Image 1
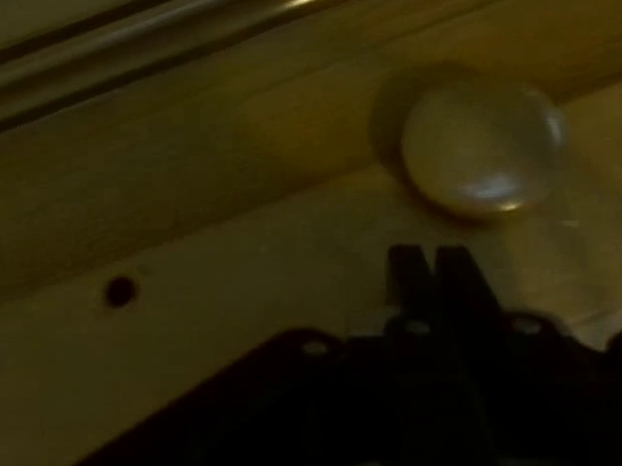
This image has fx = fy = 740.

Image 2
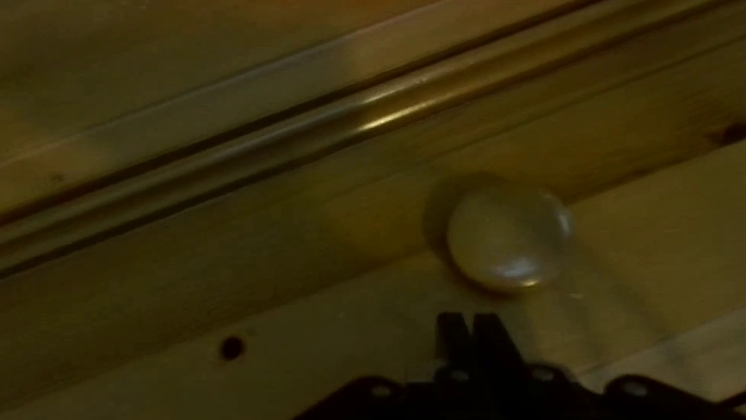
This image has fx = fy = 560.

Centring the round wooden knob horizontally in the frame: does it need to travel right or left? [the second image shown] left
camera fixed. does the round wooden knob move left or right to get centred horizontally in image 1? left
